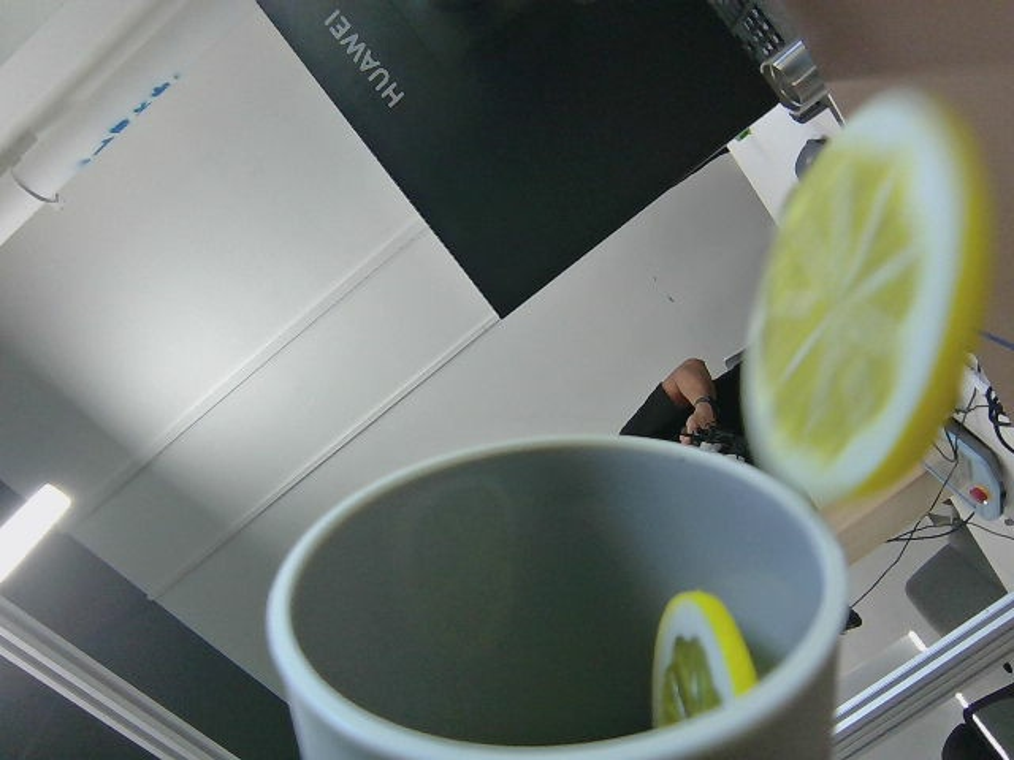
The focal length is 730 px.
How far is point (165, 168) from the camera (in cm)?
248.2
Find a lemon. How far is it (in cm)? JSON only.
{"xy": [702, 656], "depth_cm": 12.3}
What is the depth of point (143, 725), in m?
0.814
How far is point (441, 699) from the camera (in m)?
0.130
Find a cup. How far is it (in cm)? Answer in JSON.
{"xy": [469, 608], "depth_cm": 13.2}
